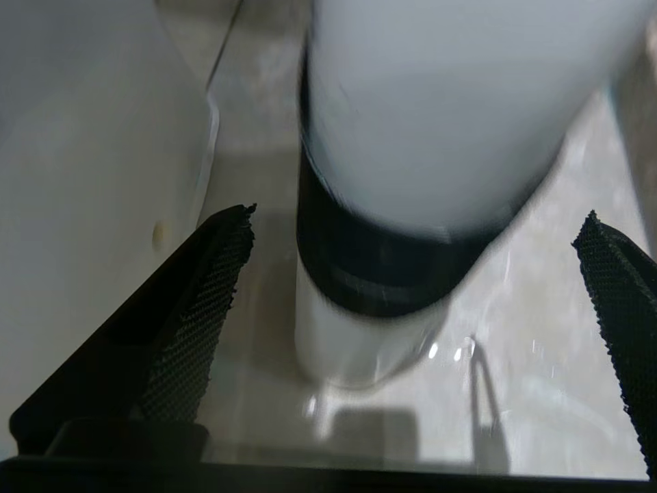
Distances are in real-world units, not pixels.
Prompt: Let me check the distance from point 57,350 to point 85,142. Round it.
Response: 0.08 metres.

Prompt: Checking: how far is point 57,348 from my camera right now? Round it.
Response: 0.18 metres.

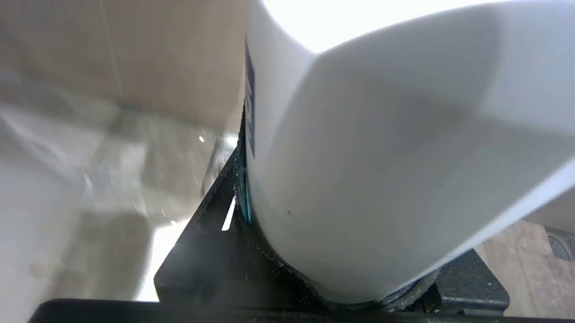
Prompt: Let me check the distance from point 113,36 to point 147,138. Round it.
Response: 0.17 metres.

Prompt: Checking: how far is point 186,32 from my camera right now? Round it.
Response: 0.38 metres.

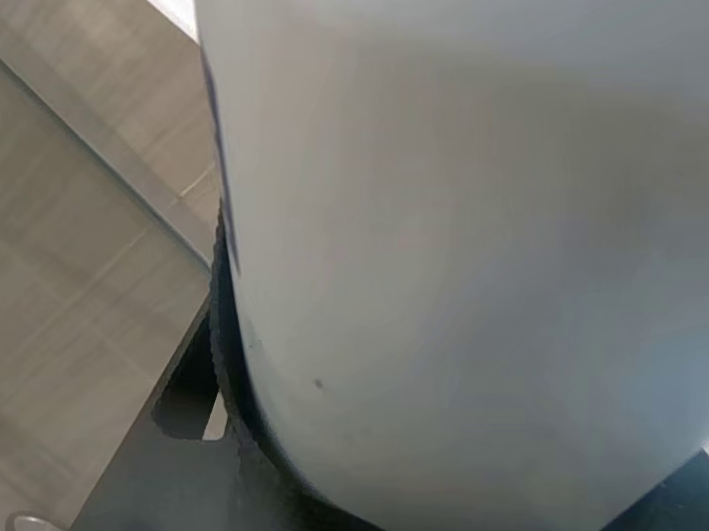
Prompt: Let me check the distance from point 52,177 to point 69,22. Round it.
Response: 0.13 metres.

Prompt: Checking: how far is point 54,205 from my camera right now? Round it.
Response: 0.55 metres.

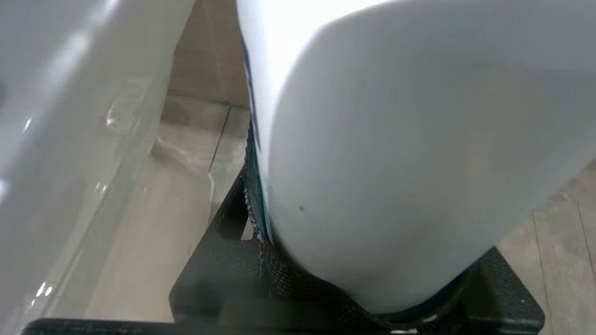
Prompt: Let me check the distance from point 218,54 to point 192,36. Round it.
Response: 0.04 metres.

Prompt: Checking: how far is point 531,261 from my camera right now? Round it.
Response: 0.60 metres.

